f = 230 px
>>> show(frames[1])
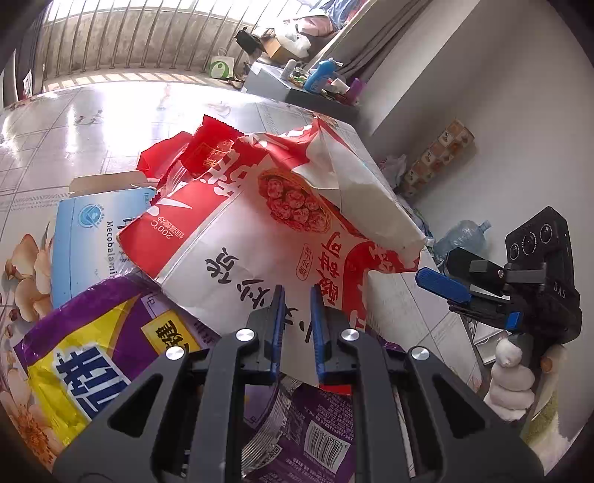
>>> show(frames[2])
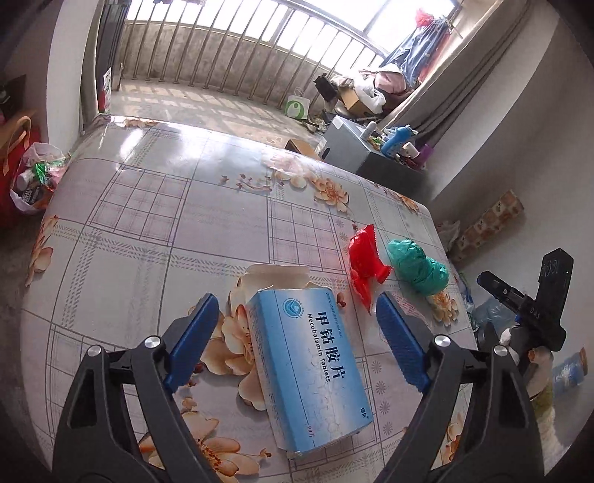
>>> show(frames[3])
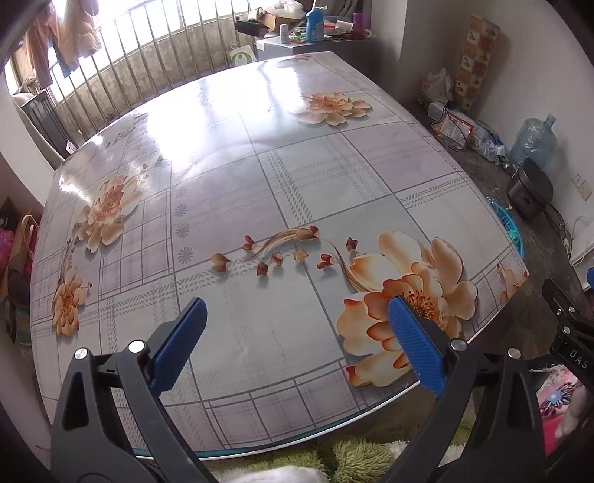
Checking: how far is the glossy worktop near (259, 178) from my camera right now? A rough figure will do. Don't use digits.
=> Eight inches.
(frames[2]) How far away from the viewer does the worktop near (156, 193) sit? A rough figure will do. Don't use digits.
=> Nine inches.
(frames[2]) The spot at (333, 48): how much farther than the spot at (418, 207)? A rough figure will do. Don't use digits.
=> Forty-two inches.
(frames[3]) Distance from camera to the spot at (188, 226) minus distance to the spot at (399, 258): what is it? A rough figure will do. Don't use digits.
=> One inch.
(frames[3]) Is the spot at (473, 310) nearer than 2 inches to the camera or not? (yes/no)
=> No.
